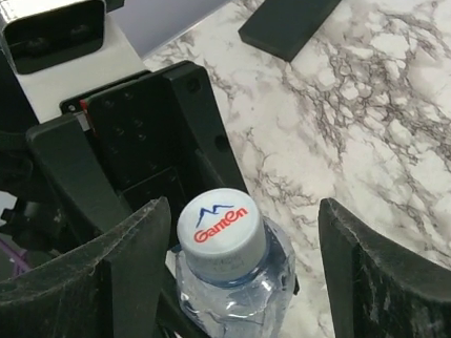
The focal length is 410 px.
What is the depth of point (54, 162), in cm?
17.4
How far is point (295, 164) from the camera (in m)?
0.542
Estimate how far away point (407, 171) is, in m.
0.498
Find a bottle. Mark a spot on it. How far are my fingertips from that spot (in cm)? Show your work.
Where the fingertips would meet: at (242, 207), depth ≈ 14.9 cm
Bottle: at (236, 259), depth ≈ 14.5 cm
Ahead = object depth − fingertip depth = 14.5 − 14.9 = -0.4 cm
Right of the fingertips ≈ -0.2 cm
Down from the fingertips ≈ 1.8 cm
Distance = √(ahead² + right² + down²) = √((-0.4)² + (-0.2)² + 1.8²) = 1.9 cm
